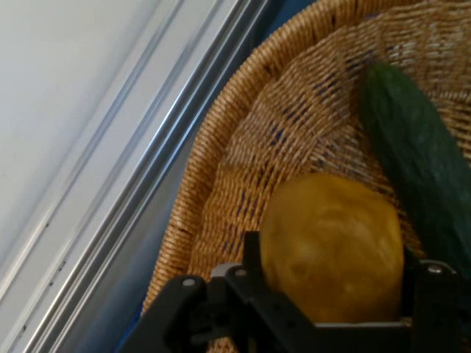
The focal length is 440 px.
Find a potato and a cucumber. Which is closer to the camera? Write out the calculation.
Potato: at (331, 245), depth ≈ 13.6 cm
Cucumber: at (419, 155), depth ≈ 24.1 cm
Depths: 13.6 < 24.1
Closer: potato
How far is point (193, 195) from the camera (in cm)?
25.5
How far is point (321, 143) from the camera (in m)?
0.285
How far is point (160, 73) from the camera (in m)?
0.393
